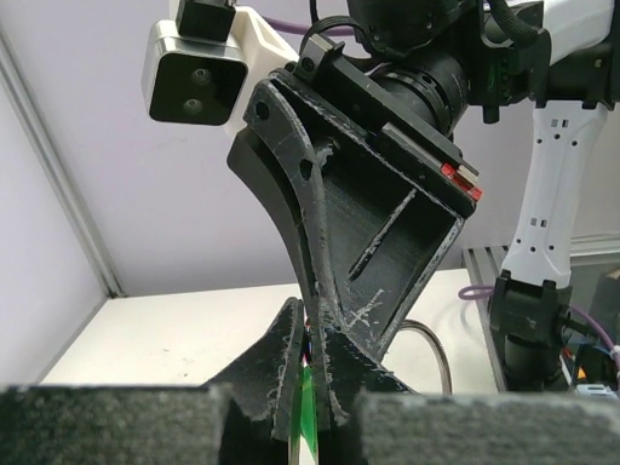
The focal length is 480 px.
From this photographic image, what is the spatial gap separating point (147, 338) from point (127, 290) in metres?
0.246

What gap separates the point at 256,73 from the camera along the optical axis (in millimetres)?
224

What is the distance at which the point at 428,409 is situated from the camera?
0.108 ft

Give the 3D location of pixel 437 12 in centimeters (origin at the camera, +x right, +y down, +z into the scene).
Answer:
(6.3, -10.8, 23.7)

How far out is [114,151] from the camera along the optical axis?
873 millimetres

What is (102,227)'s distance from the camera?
3.142 ft

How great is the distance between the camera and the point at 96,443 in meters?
0.032

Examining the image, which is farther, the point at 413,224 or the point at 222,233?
the point at 222,233

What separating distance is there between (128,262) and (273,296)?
34.5 cm

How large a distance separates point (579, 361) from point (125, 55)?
2.683 ft

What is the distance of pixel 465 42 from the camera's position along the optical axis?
0.908ft

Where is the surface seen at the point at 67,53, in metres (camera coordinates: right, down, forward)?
(-0.405, -0.298, 0.796)

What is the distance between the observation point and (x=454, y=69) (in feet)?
0.873

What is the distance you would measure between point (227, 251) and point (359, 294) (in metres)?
0.792

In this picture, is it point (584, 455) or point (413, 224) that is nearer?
point (584, 455)

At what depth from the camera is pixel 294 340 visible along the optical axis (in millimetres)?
104

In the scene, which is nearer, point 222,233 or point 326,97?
point 326,97
